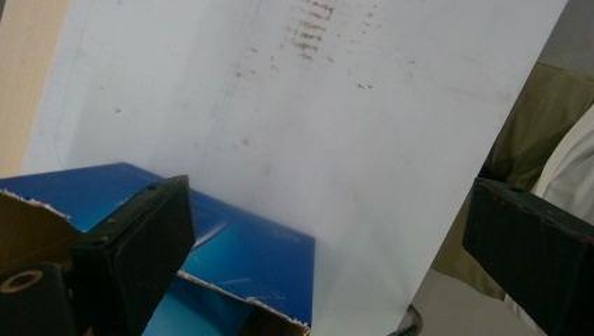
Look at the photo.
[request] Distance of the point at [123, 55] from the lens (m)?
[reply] Around 0.341 m
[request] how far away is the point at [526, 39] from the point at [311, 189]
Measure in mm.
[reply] Around 279 mm
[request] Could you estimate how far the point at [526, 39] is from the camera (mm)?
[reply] Around 321 mm
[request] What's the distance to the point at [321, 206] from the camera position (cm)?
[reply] Around 34.9 cm
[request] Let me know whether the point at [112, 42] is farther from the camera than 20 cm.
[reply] Yes
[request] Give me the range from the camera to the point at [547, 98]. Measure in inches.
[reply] Around 16.7 in
